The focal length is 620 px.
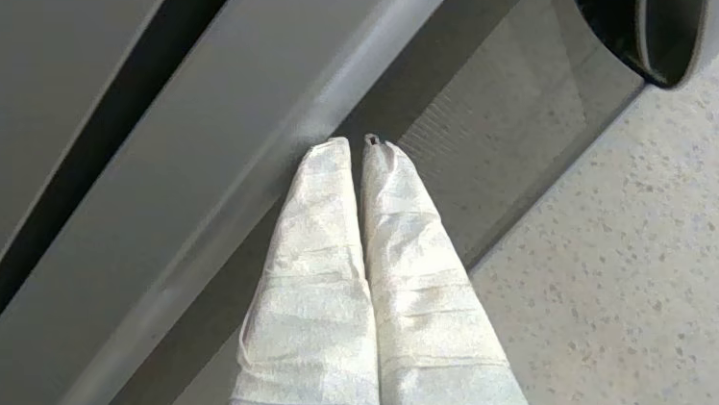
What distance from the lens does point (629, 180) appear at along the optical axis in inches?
13.94

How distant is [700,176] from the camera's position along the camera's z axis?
34.3 centimetres

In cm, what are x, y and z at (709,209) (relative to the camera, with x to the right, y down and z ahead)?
(17.9, 0.3, 33.9)

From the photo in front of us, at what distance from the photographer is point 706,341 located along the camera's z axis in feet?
1.094

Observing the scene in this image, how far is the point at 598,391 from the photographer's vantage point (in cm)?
34.7

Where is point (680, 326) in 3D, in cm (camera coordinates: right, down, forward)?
(16.4, 6.4, 33.8)

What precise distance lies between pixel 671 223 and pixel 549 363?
99 mm

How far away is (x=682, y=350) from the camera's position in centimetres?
33.6

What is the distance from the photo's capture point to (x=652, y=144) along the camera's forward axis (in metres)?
0.352

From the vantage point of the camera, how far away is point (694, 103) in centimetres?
34.7

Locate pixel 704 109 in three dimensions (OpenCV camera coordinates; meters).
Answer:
(0.180, -0.049, 0.346)

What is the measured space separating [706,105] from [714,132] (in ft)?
0.049

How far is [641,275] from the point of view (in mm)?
348

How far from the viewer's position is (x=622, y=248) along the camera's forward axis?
352mm

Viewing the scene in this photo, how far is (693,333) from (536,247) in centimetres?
8.7
